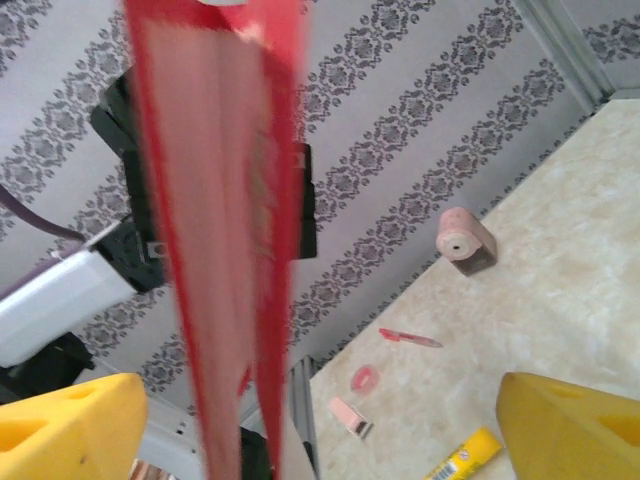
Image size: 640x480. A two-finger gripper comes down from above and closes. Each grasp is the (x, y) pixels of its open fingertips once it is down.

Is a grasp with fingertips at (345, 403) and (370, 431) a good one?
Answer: Yes

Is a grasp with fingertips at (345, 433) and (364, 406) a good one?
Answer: Yes

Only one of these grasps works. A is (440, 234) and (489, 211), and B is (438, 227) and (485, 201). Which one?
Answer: A

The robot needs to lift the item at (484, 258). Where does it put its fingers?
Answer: [[437, 254], [483, 215]]

